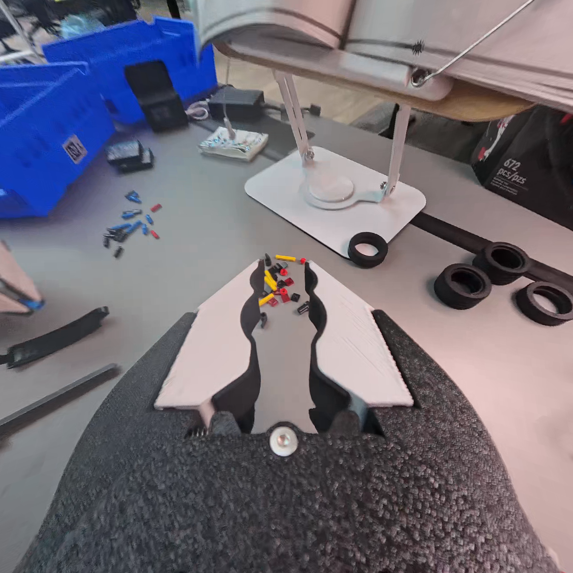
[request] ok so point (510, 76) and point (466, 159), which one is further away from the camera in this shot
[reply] point (466, 159)
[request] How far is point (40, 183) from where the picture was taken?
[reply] 0.340 m
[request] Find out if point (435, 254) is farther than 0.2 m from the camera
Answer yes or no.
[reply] yes
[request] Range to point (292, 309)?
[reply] 0.251 m
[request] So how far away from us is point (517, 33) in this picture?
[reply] 0.127 m
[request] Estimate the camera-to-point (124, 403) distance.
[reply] 0.062 m
